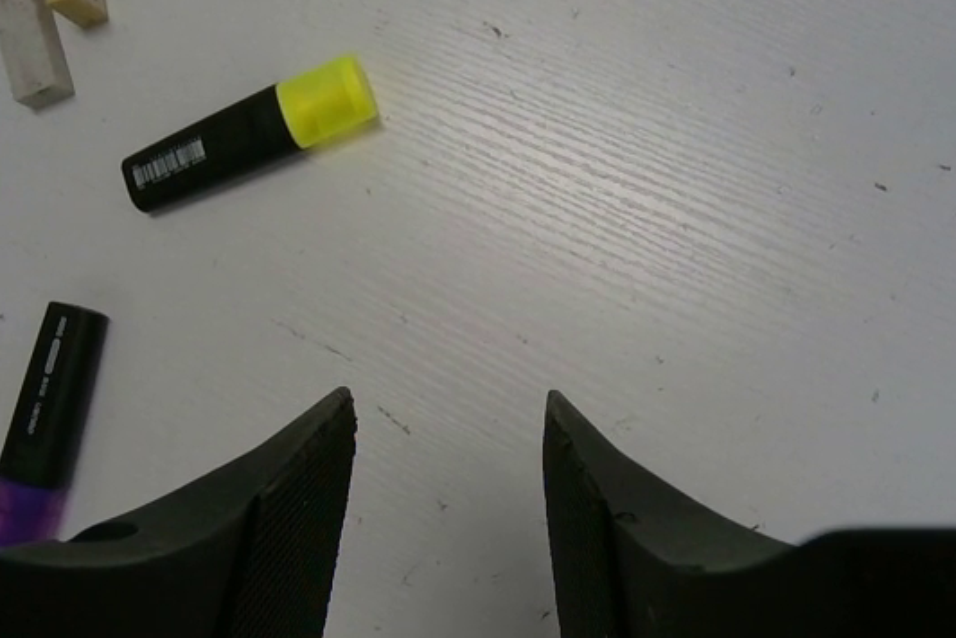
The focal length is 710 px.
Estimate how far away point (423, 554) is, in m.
0.27
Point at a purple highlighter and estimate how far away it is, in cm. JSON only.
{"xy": [38, 455], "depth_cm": 27.7}
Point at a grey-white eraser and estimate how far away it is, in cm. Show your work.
Location: (35, 63)
Endpoints: (0, 45), (56, 30)
Apparent span = √((56 − 0)² + (45 − 30)²) = 58 px
True span ≈ 2.3 cm
Distance = focal length × true span / apparent span = 710 × 2.3 / 58 = 28.2 cm
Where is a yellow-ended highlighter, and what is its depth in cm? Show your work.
Location: (315, 108)
Endpoints: (126, 183), (370, 85)
Apparent span = √((370 − 126)² + (183 − 85)²) = 263 px
True span ≈ 10.5 cm
Distance = focal length × true span / apparent span = 710 × 10.5 / 263 = 28.3 cm
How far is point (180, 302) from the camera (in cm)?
28.5
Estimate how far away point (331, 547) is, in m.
0.12
